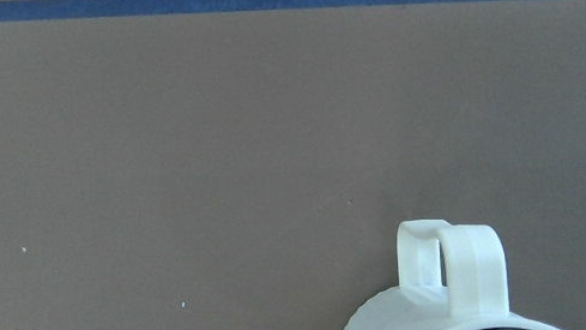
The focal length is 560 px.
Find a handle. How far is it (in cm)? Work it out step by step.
Position in the image: (473, 252)
Opposite edges: (449, 224), (455, 317)
Span in the image = √((455 - 449)² + (317 - 224)²) = 93 px
Actual span ≈ 3.0 cm
Distance from the camera = focal length × actual span / span in the image = 560 × 3.0 / 93 = 18.1 cm
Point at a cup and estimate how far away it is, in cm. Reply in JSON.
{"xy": [411, 317], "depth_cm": 19.5}
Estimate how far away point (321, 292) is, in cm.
25.9
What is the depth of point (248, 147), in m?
0.261
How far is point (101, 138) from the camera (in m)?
0.261
